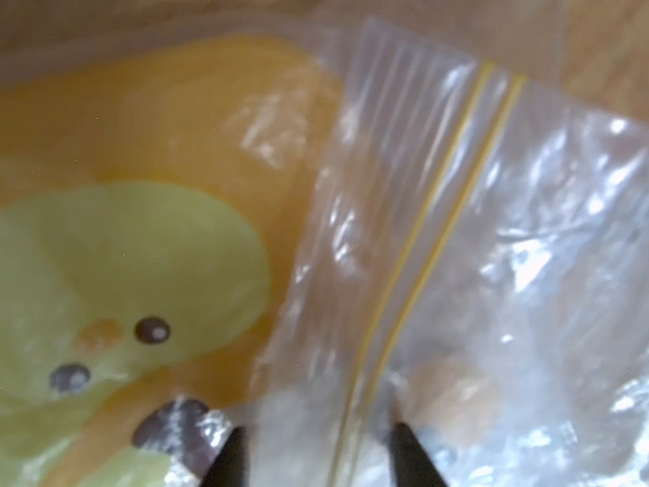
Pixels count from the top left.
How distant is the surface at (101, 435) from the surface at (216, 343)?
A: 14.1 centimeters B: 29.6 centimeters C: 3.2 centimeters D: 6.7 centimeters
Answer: C
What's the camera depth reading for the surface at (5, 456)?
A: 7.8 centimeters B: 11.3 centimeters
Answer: A
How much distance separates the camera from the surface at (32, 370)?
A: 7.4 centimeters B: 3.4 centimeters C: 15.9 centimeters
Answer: A
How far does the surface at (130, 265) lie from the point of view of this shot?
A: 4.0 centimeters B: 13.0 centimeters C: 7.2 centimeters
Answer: C
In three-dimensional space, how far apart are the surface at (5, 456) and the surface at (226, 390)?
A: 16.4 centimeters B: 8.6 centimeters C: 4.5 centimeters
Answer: C
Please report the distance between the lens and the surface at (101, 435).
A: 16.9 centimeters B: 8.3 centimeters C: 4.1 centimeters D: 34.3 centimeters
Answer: B
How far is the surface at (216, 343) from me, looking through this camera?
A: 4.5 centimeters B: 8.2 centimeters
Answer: B
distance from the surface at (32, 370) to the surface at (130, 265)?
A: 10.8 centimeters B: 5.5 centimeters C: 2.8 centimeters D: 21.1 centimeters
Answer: C
